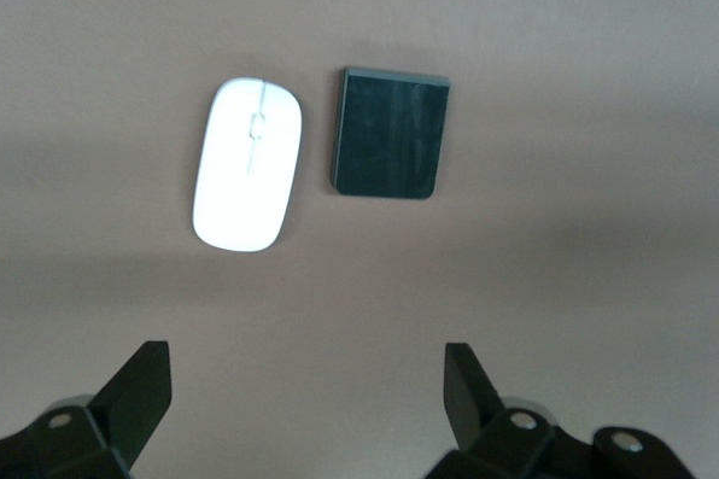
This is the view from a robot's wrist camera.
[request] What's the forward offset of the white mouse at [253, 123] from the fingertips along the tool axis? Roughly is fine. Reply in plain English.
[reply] 5 in forward.
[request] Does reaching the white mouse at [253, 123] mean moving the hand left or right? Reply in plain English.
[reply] Left.
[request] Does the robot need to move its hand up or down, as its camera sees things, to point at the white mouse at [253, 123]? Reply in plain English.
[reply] Up.
